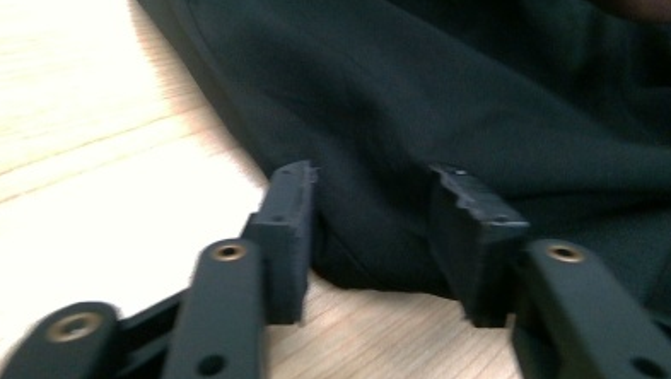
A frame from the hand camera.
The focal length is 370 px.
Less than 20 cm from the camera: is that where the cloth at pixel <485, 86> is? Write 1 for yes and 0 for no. 1
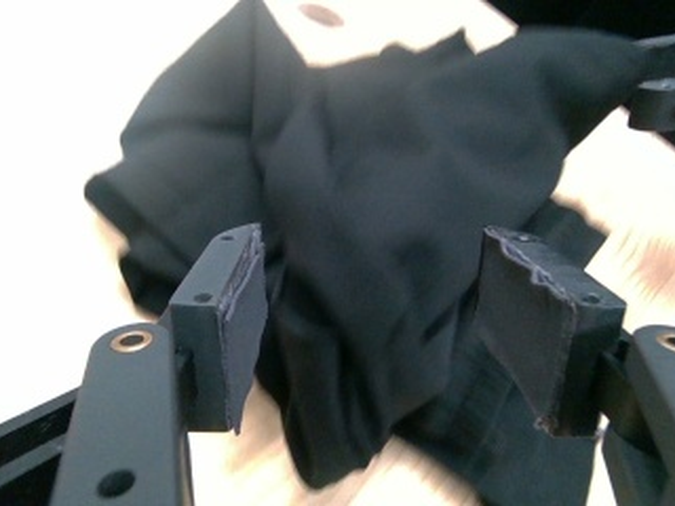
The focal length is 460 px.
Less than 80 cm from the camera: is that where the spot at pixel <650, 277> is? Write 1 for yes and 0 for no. 1
